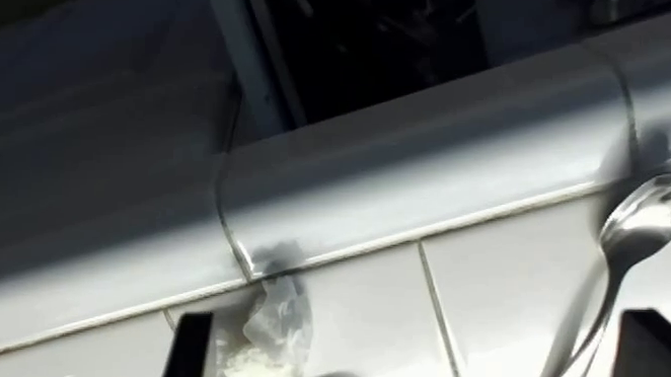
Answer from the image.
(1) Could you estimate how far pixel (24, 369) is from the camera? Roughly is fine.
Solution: Around 33 centimetres.
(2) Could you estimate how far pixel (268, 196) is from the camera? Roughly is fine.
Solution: Around 29 centimetres.
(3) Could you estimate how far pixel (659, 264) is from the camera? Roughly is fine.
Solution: Around 31 centimetres.
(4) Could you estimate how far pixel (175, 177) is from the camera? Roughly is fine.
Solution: Around 32 centimetres.
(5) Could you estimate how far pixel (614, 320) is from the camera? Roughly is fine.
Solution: Around 32 centimetres.
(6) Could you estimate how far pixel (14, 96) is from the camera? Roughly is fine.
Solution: Around 63 centimetres.
